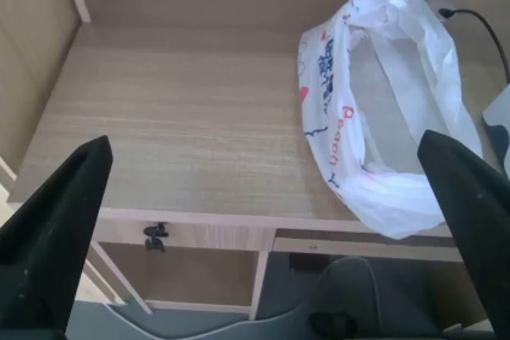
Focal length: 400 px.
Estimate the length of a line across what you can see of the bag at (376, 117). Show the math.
Physical size ≈ 19.7 cm
Endpoints: (306, 136), (461, 95)
Size in pixels = √((461 − 306)² + (136 − 95)²) = 160 px
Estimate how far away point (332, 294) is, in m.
1.102
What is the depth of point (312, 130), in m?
0.472
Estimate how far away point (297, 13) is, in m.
0.659
